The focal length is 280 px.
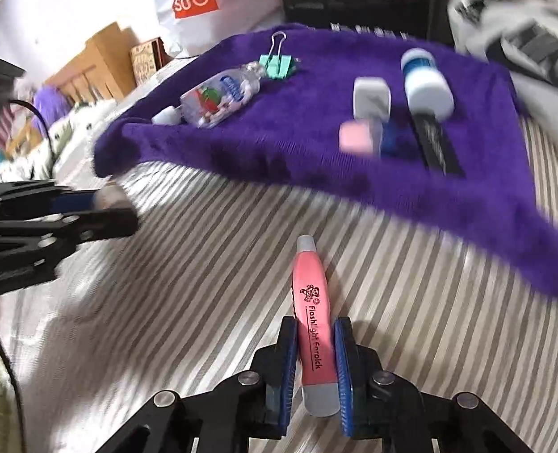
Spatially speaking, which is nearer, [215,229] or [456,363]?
[456,363]

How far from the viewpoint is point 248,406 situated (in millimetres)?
68

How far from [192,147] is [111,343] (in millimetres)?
143

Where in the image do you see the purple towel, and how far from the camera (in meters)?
[444,184], 0.107 meters

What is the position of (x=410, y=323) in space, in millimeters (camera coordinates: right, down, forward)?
(61, 45, 113)

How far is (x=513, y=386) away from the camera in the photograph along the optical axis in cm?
7.8

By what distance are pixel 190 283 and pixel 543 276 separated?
0.197 m

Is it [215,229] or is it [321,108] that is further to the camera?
[321,108]

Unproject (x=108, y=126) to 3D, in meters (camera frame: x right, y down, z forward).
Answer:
(-0.173, -0.103, 0.225)

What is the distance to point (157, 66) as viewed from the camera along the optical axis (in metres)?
0.654

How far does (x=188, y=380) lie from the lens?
0.120m

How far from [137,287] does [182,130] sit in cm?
11.1

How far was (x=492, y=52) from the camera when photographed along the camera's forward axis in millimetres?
169

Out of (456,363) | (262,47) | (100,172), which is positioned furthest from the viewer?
(262,47)

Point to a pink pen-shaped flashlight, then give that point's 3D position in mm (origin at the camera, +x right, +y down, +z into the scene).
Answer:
(312, 309), at (15, 37, 117)

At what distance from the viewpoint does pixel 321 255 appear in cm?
14.4

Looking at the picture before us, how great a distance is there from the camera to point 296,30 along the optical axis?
270 mm

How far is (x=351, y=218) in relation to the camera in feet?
0.499

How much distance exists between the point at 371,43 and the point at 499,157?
0.190 metres
